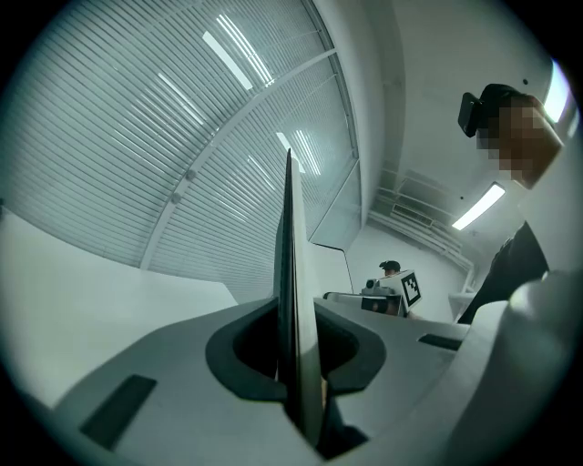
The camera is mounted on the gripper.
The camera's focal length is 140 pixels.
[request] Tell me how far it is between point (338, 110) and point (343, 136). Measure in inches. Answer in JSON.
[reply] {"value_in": 12}
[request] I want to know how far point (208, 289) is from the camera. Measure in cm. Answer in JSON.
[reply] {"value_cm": 69}
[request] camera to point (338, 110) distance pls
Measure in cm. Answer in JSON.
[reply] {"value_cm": 103}
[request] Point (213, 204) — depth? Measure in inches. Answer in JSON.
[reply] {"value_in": 25}
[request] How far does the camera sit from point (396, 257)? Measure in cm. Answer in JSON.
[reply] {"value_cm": 325}
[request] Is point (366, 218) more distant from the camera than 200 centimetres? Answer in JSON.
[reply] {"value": true}
